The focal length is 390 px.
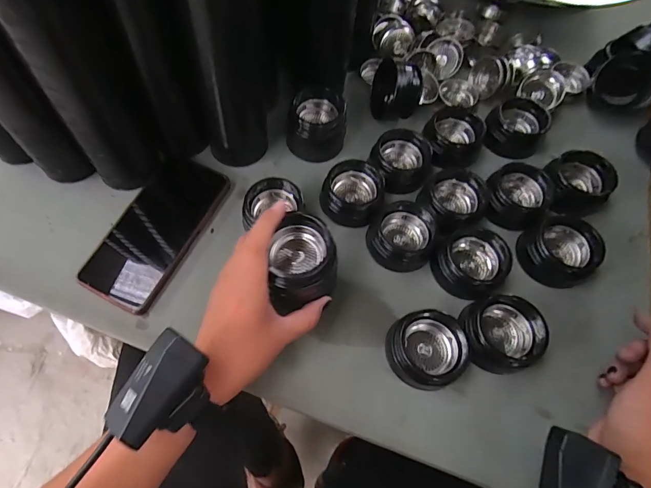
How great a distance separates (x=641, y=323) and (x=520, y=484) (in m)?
0.15

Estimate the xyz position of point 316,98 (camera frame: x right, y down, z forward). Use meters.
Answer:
(-0.011, -0.151, 0.404)

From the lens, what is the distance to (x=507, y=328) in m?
0.35

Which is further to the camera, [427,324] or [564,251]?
[564,251]

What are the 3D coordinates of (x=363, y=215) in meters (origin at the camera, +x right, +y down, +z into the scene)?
(0.037, -0.029, 0.406)

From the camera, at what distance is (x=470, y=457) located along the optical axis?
31.8cm

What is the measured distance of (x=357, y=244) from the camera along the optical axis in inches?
15.50

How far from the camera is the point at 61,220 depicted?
0.37 meters

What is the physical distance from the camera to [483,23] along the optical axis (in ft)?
1.73

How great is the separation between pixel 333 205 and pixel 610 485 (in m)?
0.29

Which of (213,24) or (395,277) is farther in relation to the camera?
(395,277)

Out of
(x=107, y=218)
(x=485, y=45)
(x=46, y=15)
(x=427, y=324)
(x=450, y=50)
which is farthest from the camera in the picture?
(x=485, y=45)

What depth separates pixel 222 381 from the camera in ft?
0.89

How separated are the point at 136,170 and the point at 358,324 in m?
0.27

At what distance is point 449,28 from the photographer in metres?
0.50

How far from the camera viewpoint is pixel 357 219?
1.334 feet

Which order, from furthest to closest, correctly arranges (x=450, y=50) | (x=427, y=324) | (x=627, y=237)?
(x=450, y=50) → (x=627, y=237) → (x=427, y=324)

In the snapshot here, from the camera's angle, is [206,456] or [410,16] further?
[410,16]

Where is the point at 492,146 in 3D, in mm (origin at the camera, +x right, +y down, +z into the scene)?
(185, -109, 460)

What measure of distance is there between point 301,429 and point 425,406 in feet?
2.31

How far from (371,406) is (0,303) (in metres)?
0.96

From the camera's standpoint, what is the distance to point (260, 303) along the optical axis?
28.0 centimetres

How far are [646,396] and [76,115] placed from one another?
48.7cm
